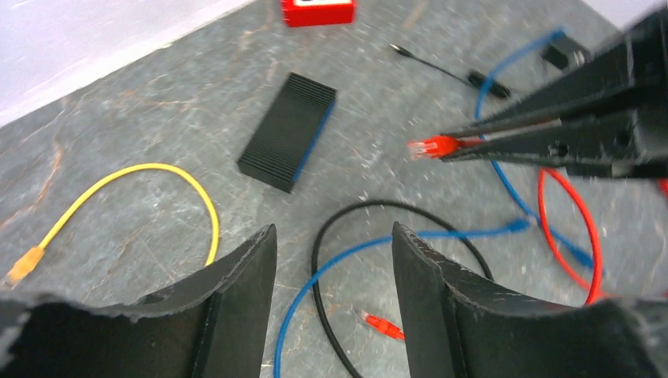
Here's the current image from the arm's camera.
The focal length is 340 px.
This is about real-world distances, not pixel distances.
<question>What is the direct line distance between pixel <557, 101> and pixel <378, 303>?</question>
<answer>About 10.4 inches.</answer>
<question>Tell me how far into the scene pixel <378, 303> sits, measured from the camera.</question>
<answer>About 14.4 inches.</answer>
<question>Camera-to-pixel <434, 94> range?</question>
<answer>About 18.4 inches.</answer>
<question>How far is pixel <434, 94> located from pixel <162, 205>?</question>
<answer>About 14.6 inches.</answer>
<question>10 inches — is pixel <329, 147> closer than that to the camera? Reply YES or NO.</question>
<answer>NO.</answer>
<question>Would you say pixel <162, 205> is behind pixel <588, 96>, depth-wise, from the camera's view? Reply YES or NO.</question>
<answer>YES.</answer>
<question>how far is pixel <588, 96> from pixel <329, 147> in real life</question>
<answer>About 11.7 inches.</answer>
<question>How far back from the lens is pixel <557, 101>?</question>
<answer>About 6.8 inches.</answer>
